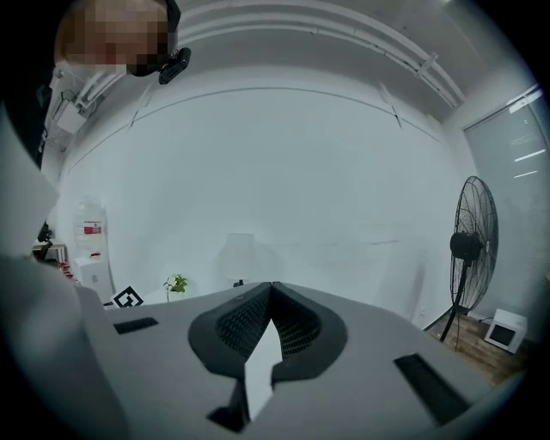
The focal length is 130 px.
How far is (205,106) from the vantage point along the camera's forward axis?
2.360ft

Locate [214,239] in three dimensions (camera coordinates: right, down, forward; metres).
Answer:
(-0.318, 0.113, 0.637)

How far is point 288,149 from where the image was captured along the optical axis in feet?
2.287

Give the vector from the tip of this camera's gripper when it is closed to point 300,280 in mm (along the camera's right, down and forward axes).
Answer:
(138, 275, 524)

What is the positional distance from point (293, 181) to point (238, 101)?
2.409ft

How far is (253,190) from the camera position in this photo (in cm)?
66.9

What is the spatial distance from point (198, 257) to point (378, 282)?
42.65 inches

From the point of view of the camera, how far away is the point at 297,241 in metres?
0.651

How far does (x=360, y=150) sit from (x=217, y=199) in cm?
94.0

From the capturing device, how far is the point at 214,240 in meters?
0.637

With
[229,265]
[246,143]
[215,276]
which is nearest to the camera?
[229,265]

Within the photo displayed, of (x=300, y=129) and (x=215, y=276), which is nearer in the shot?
(x=215, y=276)

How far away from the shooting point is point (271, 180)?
676 mm

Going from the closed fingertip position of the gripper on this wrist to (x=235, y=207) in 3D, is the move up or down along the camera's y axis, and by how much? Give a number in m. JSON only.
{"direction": "up", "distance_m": 0.107}

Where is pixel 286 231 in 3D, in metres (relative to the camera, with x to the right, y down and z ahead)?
(0.058, 0.070, 0.654)

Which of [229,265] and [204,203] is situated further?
[204,203]

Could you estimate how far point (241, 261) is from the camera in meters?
0.532

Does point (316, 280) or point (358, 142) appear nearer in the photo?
point (316, 280)

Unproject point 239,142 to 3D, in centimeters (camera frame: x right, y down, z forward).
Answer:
(-21.3, -45.0, 69.4)

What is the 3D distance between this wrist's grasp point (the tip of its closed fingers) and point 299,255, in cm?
57.1

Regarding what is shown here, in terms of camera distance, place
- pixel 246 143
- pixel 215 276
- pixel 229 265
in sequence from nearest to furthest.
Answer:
1. pixel 229 265
2. pixel 215 276
3. pixel 246 143

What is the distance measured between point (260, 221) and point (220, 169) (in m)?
0.373

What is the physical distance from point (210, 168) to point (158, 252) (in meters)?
0.601

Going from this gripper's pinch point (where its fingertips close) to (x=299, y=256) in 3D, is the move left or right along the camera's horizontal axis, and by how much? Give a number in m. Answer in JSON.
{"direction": "right", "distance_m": 0.132}

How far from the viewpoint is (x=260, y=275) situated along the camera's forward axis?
0.627m

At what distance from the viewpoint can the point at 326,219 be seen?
66.6 centimetres

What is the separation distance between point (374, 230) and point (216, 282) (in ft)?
3.101
